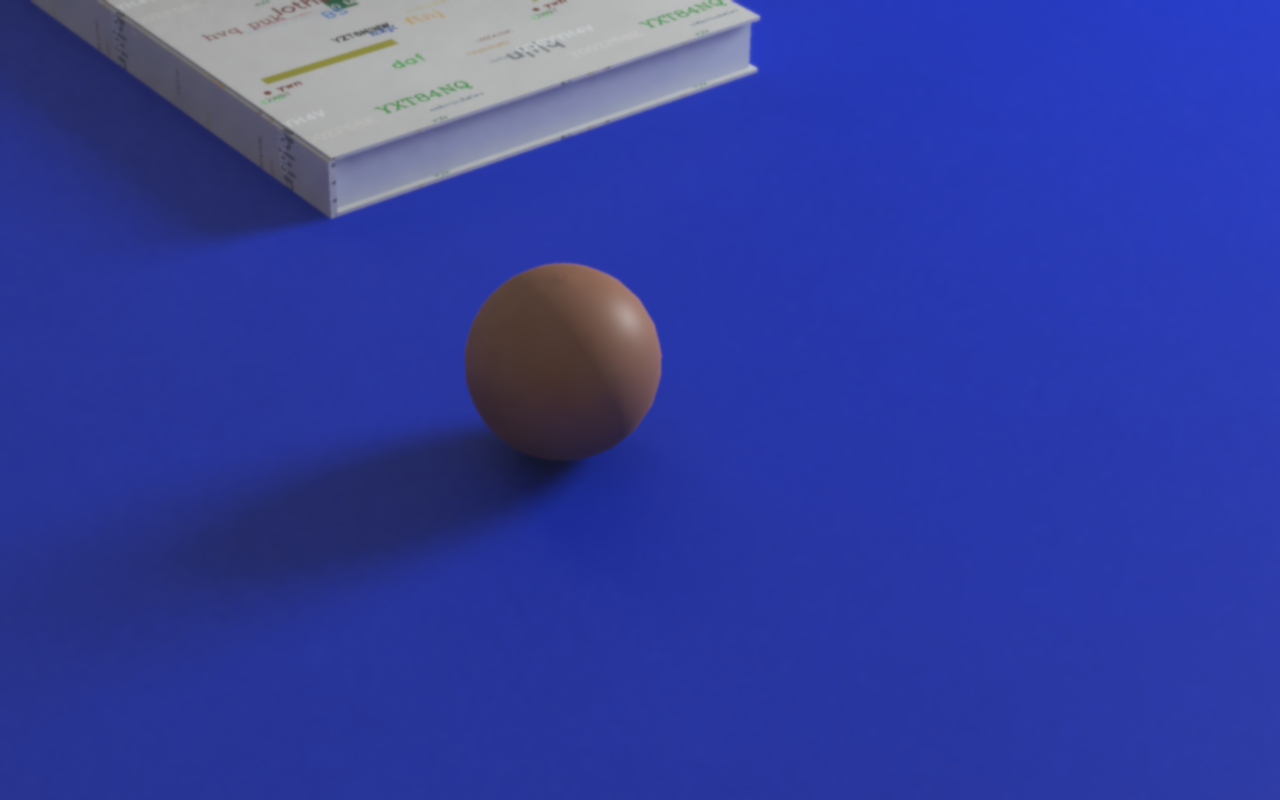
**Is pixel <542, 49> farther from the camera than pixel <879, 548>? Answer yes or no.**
yes

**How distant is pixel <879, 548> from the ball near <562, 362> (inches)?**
3.0 inches

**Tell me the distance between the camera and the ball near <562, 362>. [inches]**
22.6 inches

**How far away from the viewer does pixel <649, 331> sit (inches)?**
23.1 inches

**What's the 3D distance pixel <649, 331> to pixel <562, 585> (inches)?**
2.4 inches

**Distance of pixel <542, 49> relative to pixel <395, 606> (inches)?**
8.9 inches

